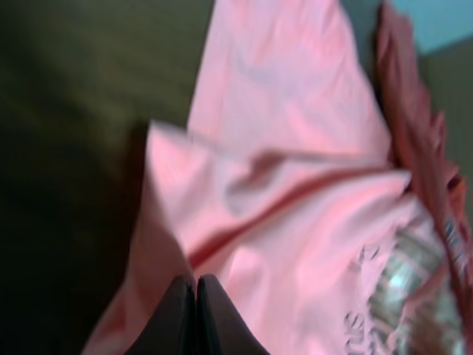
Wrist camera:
- the pink cloth at (417, 126) lateral offset from jaws: 26.9 cm right.
- remaining TCP advance to the pink cloth at (417, 126): 30.3 cm.
